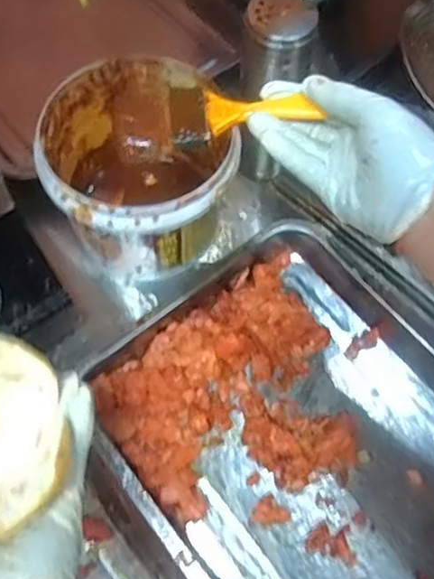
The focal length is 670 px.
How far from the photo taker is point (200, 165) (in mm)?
713

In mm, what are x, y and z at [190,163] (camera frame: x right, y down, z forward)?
(-28, -135, 712)

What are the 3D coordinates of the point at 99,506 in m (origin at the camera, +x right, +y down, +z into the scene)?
(-0.096, 0.176, 0.571)

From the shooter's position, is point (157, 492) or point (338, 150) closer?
point (338, 150)

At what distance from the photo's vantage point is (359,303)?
0.654m

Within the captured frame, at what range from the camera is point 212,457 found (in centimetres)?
59.8

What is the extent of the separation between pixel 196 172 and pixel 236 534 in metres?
0.358

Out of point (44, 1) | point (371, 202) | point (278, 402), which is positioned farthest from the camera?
point (44, 1)

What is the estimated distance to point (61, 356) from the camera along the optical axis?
64.3cm

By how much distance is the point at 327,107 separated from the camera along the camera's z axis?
1.478ft

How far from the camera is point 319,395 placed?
0.627m

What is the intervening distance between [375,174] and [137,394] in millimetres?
294

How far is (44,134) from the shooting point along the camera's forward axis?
59.1cm

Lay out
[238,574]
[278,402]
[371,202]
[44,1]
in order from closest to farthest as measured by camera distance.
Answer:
[371,202] → [238,574] → [278,402] → [44,1]

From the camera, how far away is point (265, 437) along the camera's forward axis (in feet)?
1.974

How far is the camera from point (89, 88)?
62.0cm

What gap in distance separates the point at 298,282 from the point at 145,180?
196mm

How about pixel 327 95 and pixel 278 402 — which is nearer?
pixel 327 95

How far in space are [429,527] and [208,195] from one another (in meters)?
0.334

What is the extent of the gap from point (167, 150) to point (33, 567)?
266 mm

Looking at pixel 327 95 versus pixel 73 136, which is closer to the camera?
pixel 327 95

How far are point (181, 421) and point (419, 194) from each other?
299mm

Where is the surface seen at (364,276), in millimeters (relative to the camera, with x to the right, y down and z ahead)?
(141, -12, 640)
